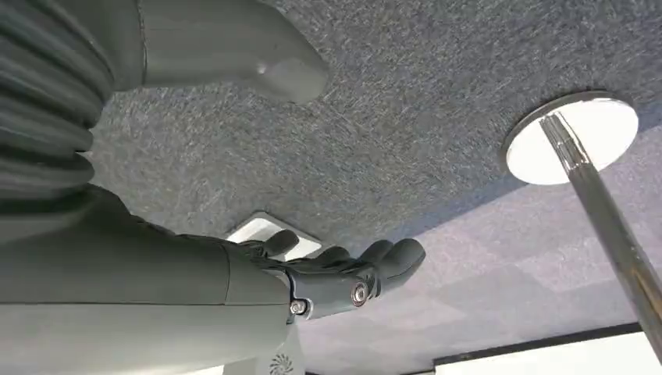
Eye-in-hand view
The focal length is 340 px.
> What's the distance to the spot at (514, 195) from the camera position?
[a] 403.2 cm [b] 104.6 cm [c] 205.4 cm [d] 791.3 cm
b
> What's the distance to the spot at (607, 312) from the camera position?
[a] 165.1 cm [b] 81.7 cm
a
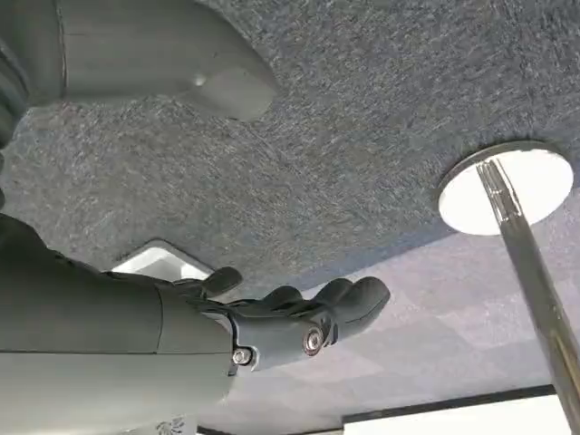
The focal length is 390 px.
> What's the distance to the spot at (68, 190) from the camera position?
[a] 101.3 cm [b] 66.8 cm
a
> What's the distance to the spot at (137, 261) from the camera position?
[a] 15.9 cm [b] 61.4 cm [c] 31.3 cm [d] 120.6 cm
d
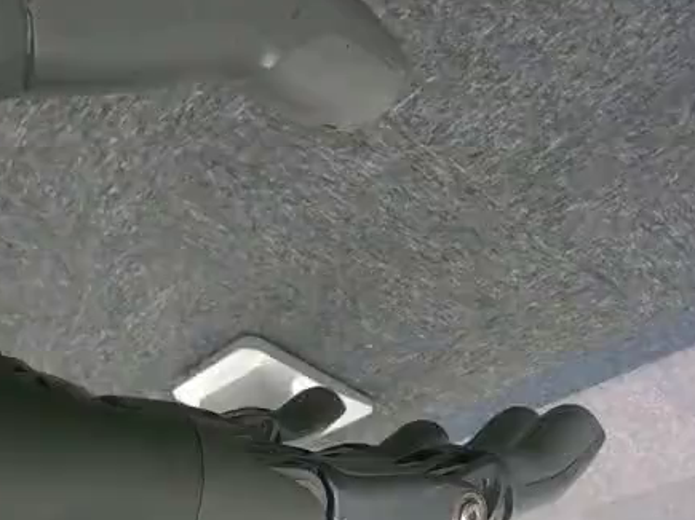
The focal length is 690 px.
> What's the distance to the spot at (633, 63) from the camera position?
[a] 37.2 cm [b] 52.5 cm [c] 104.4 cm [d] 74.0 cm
d
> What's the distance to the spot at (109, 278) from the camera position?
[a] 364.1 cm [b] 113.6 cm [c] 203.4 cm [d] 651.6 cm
b
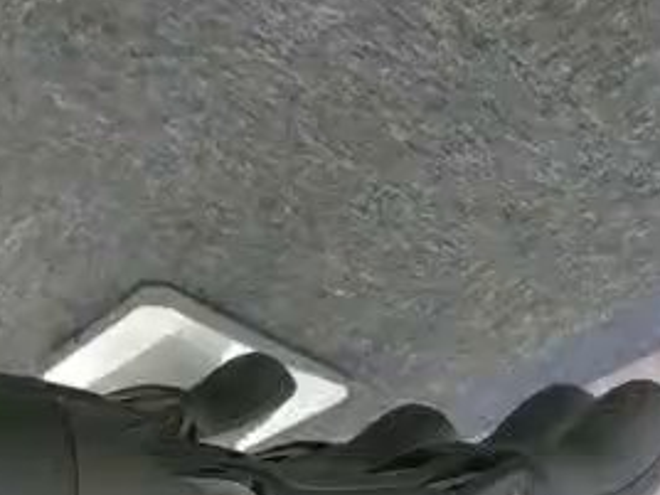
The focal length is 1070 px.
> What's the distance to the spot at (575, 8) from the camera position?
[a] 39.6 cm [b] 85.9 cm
b
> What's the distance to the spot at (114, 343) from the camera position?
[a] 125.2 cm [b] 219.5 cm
a
